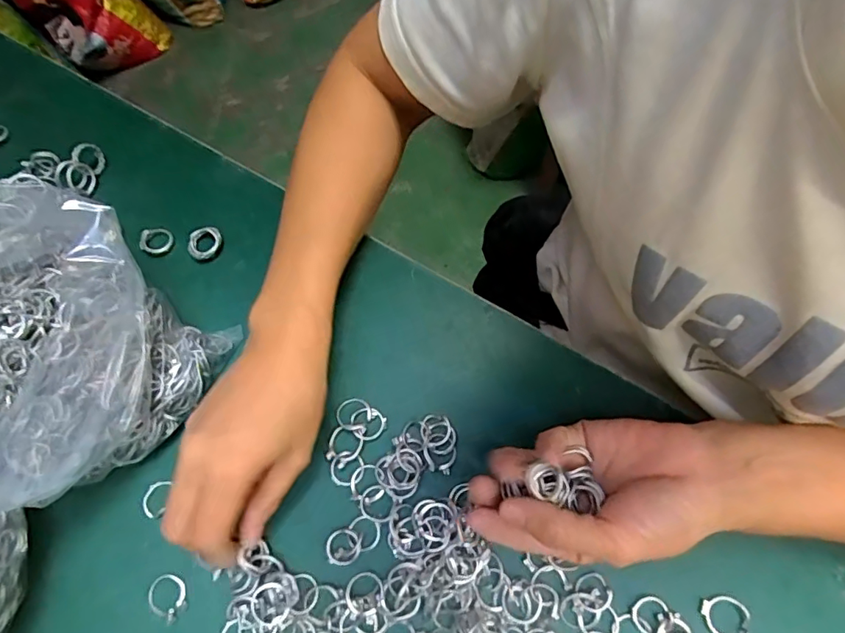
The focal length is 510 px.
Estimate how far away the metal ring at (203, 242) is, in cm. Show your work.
Endpoints: (187, 244), (223, 244)
True size ≈ 2.6 cm
Apparent size = 223 - 187 = 36 px
Depth = focal length × true size / apparent size = 510 × 2.6 / 36 = 36.8 cm
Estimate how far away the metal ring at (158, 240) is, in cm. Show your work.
Endpoints: (139, 242), (174, 242)
True size ≈ 2.6 cm
Apparent size = 174 - 139 = 35 px
Depth = focal length × true size / apparent size = 510 × 2.6 / 35 = 37.9 cm
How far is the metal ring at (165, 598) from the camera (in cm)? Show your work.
Endpoints: (167, 573), (167, 624)
True size ≈ 3.0 cm
Apparent size = 624 - 573 = 51 px
Depth = focal length × true size / apparent size = 510 × 3.0 / 51 = 30.0 cm
